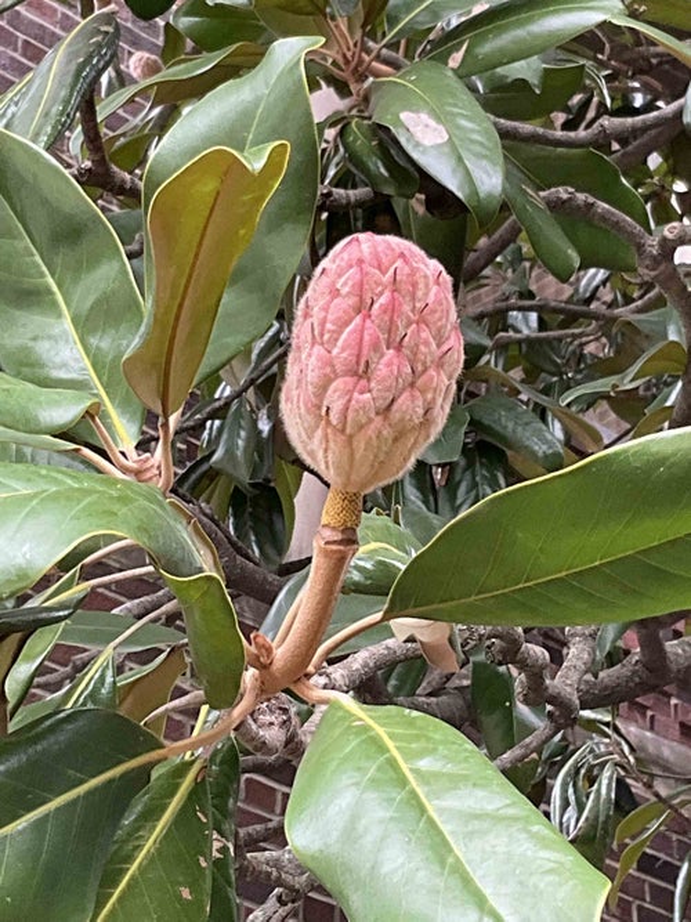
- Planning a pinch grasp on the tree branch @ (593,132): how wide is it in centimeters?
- 1.3 centimetres
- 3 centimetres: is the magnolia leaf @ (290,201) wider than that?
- Yep
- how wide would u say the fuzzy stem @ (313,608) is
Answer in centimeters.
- 1.2 centimetres
